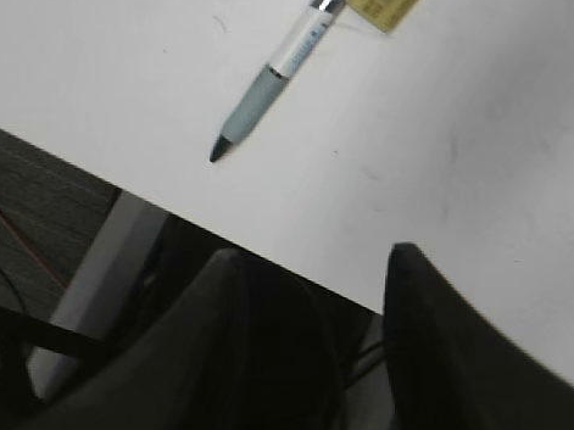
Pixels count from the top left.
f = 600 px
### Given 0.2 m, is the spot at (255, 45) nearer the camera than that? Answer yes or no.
no

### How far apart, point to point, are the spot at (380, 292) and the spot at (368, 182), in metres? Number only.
0.06

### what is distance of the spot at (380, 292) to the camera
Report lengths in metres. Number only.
0.29

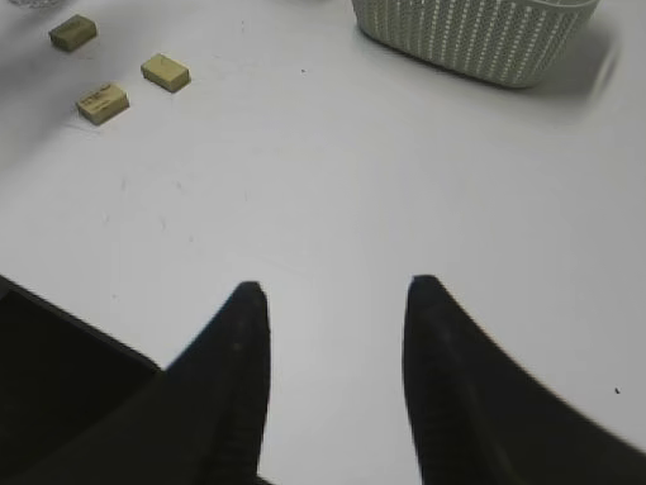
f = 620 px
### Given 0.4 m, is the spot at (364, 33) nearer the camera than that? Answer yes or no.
no

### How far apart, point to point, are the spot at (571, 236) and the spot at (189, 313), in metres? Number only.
0.25

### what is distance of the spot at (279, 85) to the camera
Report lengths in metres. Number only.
0.49

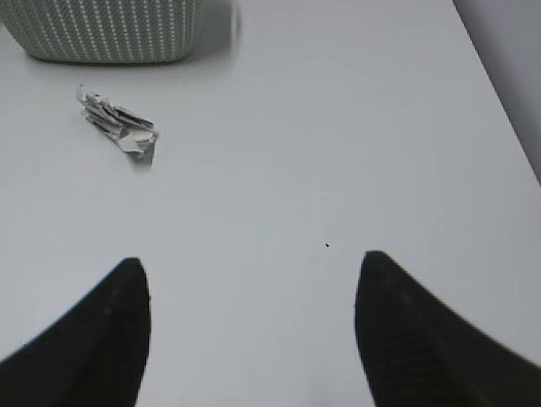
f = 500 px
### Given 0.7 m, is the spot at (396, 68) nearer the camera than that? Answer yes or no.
yes

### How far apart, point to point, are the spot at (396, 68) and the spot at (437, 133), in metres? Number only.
0.09

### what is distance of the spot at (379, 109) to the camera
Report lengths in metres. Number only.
0.47

